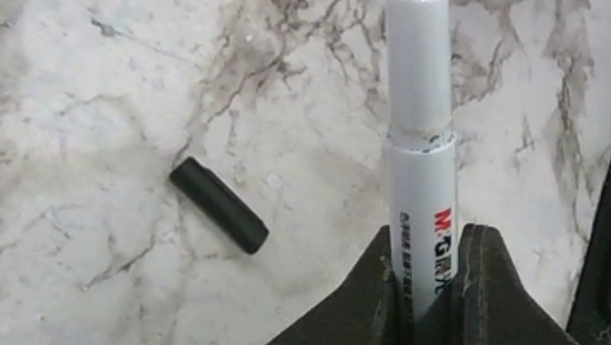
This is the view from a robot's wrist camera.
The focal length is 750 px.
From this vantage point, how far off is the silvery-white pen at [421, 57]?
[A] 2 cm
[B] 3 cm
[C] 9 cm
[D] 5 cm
[C] 9 cm
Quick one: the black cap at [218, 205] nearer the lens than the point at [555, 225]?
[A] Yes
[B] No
[A] Yes
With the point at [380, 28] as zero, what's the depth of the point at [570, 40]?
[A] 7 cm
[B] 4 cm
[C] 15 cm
[A] 7 cm
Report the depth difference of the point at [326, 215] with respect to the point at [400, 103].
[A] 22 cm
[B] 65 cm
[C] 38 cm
[A] 22 cm
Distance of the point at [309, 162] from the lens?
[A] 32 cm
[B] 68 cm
[A] 32 cm
